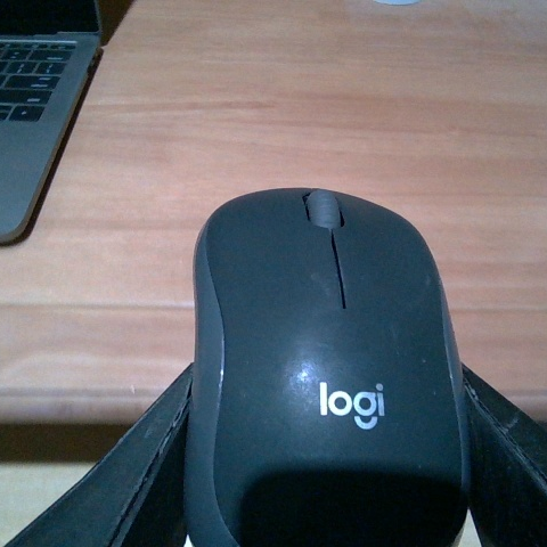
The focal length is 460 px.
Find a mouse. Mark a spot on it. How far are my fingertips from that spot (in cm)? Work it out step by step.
Where the fingertips would meet: at (319, 380), depth ~ 10.0 cm
Mouse: at (327, 439), depth ~ 7.3 cm
Forward = object depth - fingertip depth = 7.3 - 10.0 = -2.7 cm
Right of the fingertips ~ -0.1 cm
Down from the fingertips ~ 0.3 cm
Straight-line distance = sqrt(forward**2 + right**2 + down**2) = sqrt((-2.7)**2 + (-0.1)**2 + 0.3**2) = 2.7 cm
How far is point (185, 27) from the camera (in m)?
0.365
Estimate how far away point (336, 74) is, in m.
0.333
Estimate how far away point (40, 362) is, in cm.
17.6
